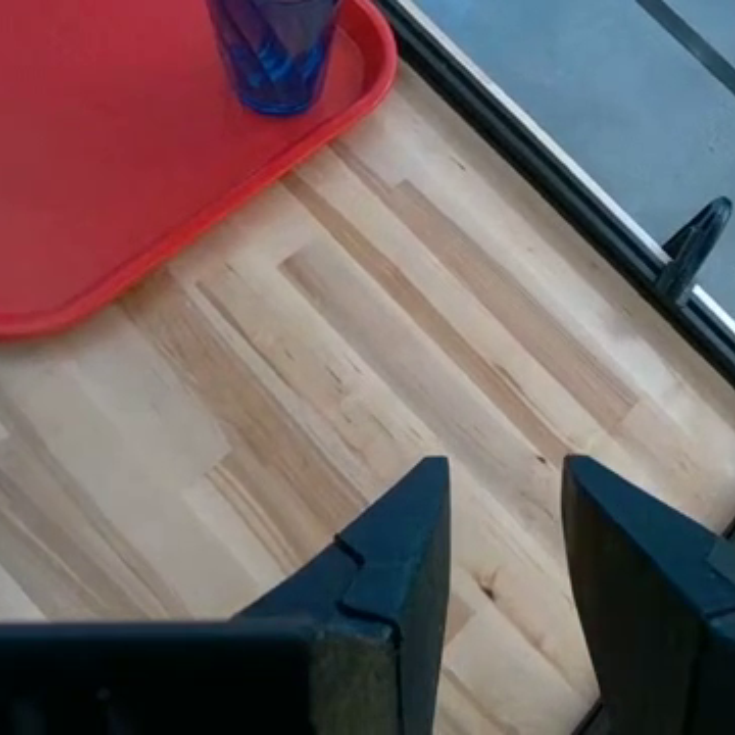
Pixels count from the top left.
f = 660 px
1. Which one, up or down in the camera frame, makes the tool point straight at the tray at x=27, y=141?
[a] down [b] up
b
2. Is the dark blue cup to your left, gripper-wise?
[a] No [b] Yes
b
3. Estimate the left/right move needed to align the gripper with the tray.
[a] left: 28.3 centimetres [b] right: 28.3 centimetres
a
